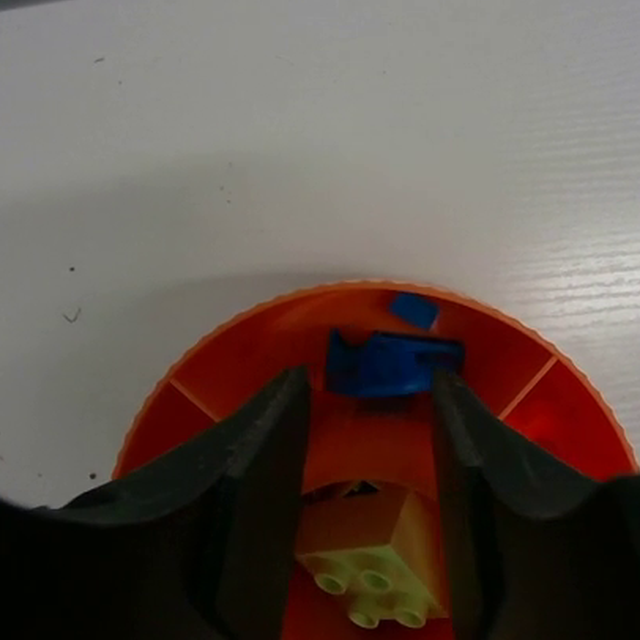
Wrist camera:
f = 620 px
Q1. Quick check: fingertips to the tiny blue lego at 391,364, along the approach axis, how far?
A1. 3.0 cm

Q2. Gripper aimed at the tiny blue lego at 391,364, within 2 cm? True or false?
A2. False

